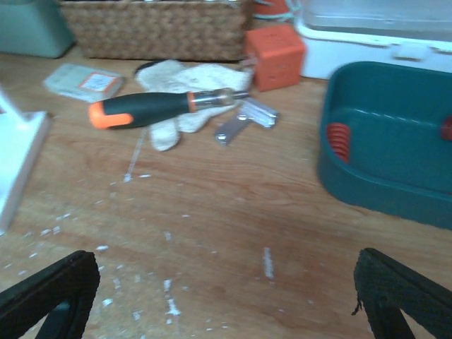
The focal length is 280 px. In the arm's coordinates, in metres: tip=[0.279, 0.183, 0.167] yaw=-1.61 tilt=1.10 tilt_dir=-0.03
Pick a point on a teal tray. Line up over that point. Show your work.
Teal tray: at (394, 172)
Spot straight below the gripper: (231, 322)
Error right in the image: about 0.177 m
Error up in the image: about 0.141 m
Image right, in the arm's axes = (cos(yaw), sin(yaw)) = (cos(-1.61), sin(-1.61)) = (-0.039, -0.999)
Image up, in the arm's axes = (-sin(yaw), cos(yaw)) = (0.999, -0.039)
Move = error right * image right + error up * image up = 0.177 * (-0.039, -0.999) + 0.141 * (0.999, -0.039) = (0.134, -0.182) m
Target = tip + move = (0.279, 0.183) + (0.134, -0.182) = (0.413, 0.001) m
Distance to move = sqrt(0.134^2 + (-0.182)^2) = 0.226 m
Already lined up (within 0.02 m)? 0.226 >= 0.02, so no
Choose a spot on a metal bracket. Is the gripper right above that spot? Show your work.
Metal bracket: at (253, 111)
Spot straight below the gripper: (231, 322)
Error right in the image: about 0.028 m
Error up in the image: about 0.224 m
Image right, in the arm's axes = (cos(yaw), sin(yaw)) = (cos(-1.61), sin(-1.61)) = (-0.039, -0.999)
Image up, in the arm's axes = (-sin(yaw), cos(yaw)) = (0.999, -0.039)
Move = error right * image right + error up * image up = 0.028 * (-0.039, -0.999) + 0.224 * (0.999, -0.039) = (0.223, -0.037) m
Target = tip + move = (0.279, 0.183) + (0.223, -0.037) = (0.502, 0.146) m
Distance to move = sqrt(0.223^2 + (-0.037)^2) = 0.226 m
Lined up (within 0.02 m)? 0.226 >= 0.02, so no
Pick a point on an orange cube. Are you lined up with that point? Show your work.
Orange cube: at (278, 49)
Spot straight below the gripper: (231, 322)
Error right in the image: about 0.059 m
Error up in the image: about 0.283 m
Image right, in the arm's axes = (cos(yaw), sin(yaw)) = (cos(-1.61), sin(-1.61)) = (-0.039, -0.999)
Image up, in the arm's axes = (-sin(yaw), cos(yaw)) = (0.999, -0.039)
Move = error right * image right + error up * image up = 0.059 * (-0.039, -0.999) + 0.283 * (0.999, -0.039) = (0.280, -0.070) m
Target = tip + move = (0.279, 0.183) + (0.280, -0.070) = (0.559, 0.113) m
Distance to move = sqrt(0.280^2 + (-0.070)^2) = 0.289 m
Lined up (within 0.02 m)? 0.289 >= 0.02, so no
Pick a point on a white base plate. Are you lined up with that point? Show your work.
White base plate: at (21, 139)
Spot straight below the gripper: (231, 322)
Error right in the image: about -0.244 m
Error up in the image: about 0.182 m
Image right, in the arm's axes = (cos(yaw), sin(yaw)) = (cos(-1.61), sin(-1.61)) = (-0.039, -0.999)
Image up, in the arm's axes = (-sin(yaw), cos(yaw)) = (0.999, -0.039)
Move = error right * image right + error up * image up = -0.244 * (-0.039, -0.999) + 0.182 * (0.999, -0.039) = (0.191, 0.237) m
Target = tip + move = (0.279, 0.183) + (0.191, 0.237) = (0.470, 0.420) m
Distance to move = sqrt(0.191^2 + 0.237^2) = 0.304 m
Lined up (within 0.02 m)? 0.304 >= 0.02, so no
